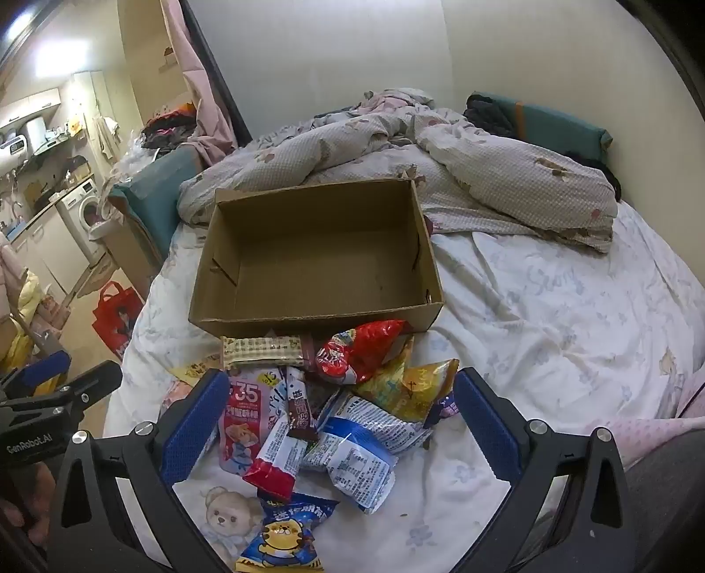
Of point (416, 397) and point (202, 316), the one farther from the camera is point (202, 316).
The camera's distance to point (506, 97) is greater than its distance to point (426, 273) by 21 inches.
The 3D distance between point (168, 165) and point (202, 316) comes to 24 inches.
